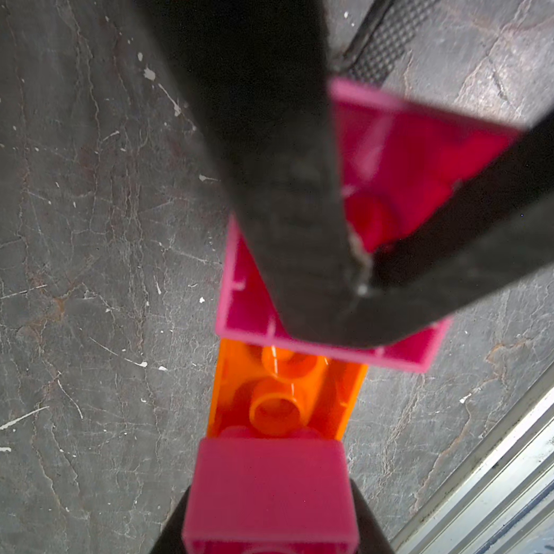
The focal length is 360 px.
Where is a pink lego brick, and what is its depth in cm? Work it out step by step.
Location: (269, 524)
Endpoints: (184, 519), (356, 523)
Size in pixels = √((356 - 184)² + (523 - 519)²) = 172 px
Actual size ≈ 3.1 cm
Distance = focal length · actual size / size in pixels = 360 · 3.1 / 172 = 6.5 cm
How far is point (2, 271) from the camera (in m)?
0.21
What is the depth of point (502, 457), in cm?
25.9
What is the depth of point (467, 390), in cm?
23.6
